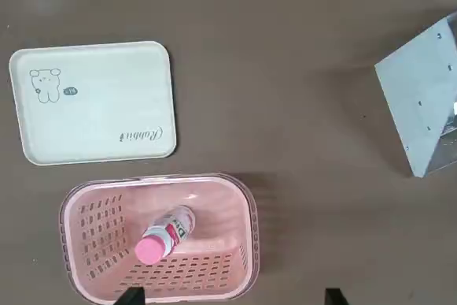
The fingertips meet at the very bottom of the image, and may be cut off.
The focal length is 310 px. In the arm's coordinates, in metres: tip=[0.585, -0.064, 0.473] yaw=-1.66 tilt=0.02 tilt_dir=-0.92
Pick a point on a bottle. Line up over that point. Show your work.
Bottle: at (171, 228)
Going straight down, the gripper lands at: (247, 205)
Error right in the image ≈ -0.122 m
Error up in the image ≈ -0.043 m
Image right, in the arm's axes = (cos(yaw), sin(yaw)) = (cos(-1.66), sin(-1.66)) = (-0.089, -0.996)
Image up, in the arm's axes = (-sin(yaw), cos(yaw)) = (0.996, -0.089)
Move = error right · image right + error up · image up = -0.122 · (-0.089, -0.996) + (-0.043) · (0.996, -0.089) = (-0.032, 0.125) m
Target = tip + move = (0.585, -0.064) + (-0.032, 0.125) = (0.553, 0.061) m
Length of the move = √((-0.032)² + 0.125²) = 0.129 m
Lined up already (within 0.02 m)? 0.129 ≥ 0.02, so no
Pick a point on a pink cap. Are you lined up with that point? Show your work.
Pink cap: at (149, 250)
Going straight down, the gripper lands at: (247, 205)
Error right in the image ≈ -0.139 m
Error up in the image ≈ -0.061 m
Image right, in the arm's axes = (cos(yaw), sin(yaw)) = (cos(-1.66), sin(-1.66)) = (-0.089, -0.996)
Image up, in the arm's axes = (-sin(yaw), cos(yaw)) = (0.996, -0.089)
Move = error right · image right + error up · image up = -0.139 · (-0.089, -0.996) + (-0.061) · (0.996, -0.089) = (-0.048, 0.144) m
Target = tip + move = (0.585, -0.064) + (-0.048, 0.144) = (0.537, 0.080) m
Length of the move = √((-0.048)² + 0.144²) = 0.152 m
Lined up (within 0.02 m)? 0.152 ≥ 0.02, so no
